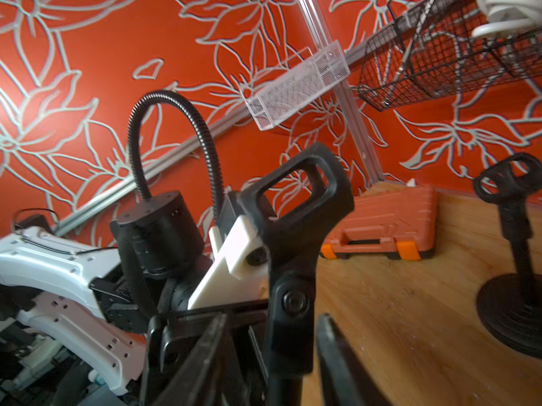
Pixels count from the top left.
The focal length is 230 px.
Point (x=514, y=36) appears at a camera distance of 216 mm.
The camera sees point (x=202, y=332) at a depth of 149 mm.
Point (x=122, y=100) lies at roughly 597 mm from the camera.
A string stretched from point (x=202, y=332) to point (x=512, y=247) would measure 360 mm.
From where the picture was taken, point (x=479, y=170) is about 508 mm away.
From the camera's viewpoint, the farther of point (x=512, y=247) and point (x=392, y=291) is point (x=392, y=291).
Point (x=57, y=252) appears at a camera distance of 307 mm.
